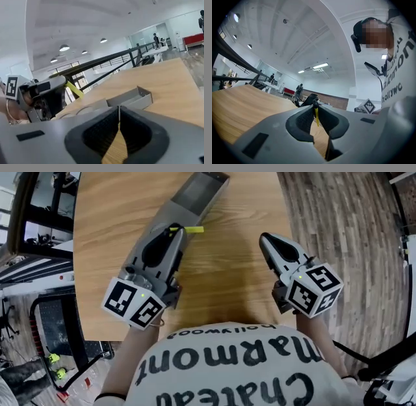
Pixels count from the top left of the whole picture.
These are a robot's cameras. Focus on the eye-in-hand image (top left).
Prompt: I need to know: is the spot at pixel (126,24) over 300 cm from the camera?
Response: Yes

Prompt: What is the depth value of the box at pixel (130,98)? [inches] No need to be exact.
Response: 16 in

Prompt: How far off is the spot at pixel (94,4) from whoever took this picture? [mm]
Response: 2875 mm

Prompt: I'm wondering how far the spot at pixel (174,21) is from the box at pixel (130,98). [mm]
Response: 5710 mm

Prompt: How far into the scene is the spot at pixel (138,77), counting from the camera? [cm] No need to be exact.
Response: 65 cm

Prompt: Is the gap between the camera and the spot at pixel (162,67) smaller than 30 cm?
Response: No

